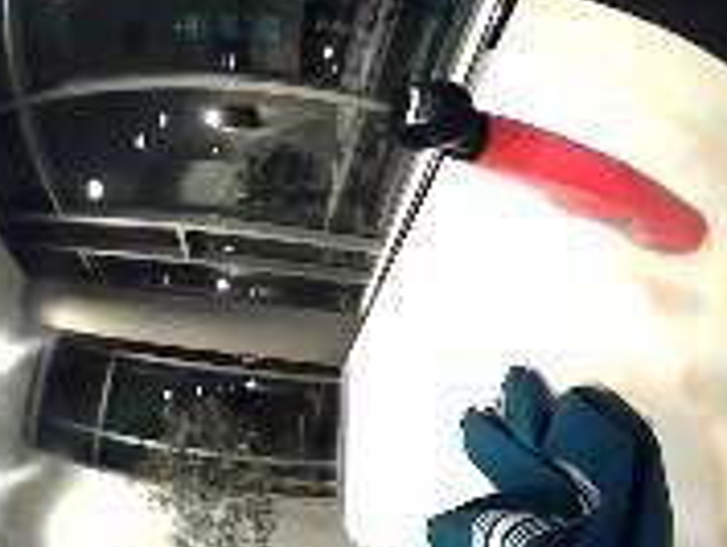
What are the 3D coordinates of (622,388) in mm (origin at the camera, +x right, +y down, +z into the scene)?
(253, 105, 232)

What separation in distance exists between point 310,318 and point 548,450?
10.235 ft

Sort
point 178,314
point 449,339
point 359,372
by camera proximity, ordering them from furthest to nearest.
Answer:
point 178,314 > point 359,372 > point 449,339

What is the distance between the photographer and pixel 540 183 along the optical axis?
6.76 inches

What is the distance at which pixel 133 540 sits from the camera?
197.6 centimetres

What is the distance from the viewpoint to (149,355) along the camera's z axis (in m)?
3.493

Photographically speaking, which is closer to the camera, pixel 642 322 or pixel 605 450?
pixel 605 450

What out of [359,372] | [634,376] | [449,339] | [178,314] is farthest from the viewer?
[178,314]

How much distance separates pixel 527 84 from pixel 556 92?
0.092 metres

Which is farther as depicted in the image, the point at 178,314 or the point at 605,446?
the point at 178,314

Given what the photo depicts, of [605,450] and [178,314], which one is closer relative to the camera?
[605,450]

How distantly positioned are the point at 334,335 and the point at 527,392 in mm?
3024

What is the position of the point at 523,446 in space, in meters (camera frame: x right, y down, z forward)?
(0.185, 0.194, 0.297)

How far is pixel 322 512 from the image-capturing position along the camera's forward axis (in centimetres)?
284.1

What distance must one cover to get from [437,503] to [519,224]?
1.773 ft

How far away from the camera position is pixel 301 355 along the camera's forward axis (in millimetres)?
3099

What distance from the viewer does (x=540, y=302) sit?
38.0cm

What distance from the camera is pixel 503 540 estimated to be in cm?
19.4

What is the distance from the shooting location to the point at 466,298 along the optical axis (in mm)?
580

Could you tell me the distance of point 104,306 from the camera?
271.2 cm

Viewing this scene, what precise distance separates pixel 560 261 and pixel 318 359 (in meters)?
3.001

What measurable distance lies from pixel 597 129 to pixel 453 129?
0.313m

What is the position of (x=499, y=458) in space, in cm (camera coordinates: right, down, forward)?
(16.8, 22.4, 32.2)
